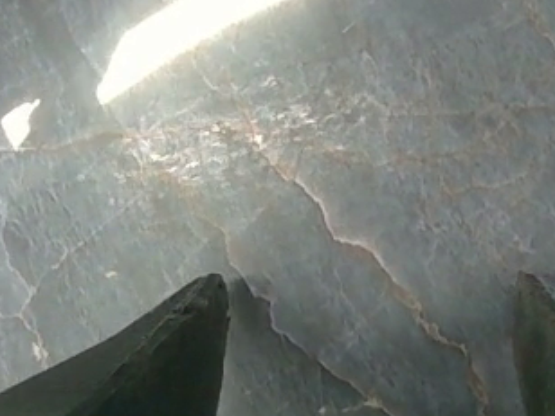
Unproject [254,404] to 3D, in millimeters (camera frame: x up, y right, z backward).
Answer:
(-40, -4, -159)

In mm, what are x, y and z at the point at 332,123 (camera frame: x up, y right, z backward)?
(17, 12, -157)

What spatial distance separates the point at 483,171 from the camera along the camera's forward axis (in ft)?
0.497

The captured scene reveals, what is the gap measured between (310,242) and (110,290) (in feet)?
0.140

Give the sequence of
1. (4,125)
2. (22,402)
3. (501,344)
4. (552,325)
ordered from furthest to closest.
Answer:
(4,125) → (501,344) → (552,325) → (22,402)

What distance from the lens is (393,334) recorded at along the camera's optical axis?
0.505 ft

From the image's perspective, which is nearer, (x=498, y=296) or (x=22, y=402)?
(x=22, y=402)

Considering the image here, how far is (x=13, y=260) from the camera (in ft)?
0.555

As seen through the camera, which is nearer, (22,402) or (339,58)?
(22,402)

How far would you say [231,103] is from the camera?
0.161m

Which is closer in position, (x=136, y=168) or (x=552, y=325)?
(x=552, y=325)

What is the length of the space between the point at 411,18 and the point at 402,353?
67 mm

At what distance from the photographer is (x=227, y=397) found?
16.0 cm

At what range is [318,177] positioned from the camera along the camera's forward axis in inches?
6.21

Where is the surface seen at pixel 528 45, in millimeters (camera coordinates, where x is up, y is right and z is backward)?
(32, 50, -150)

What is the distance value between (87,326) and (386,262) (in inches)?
2.48

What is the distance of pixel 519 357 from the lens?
13.6 centimetres

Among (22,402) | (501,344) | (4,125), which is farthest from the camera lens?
(4,125)

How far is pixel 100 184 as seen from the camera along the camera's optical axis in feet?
0.545

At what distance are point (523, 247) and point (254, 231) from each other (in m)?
0.054

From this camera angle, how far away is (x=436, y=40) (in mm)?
154

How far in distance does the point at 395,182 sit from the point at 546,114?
0.108 ft

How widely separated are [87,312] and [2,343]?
19mm
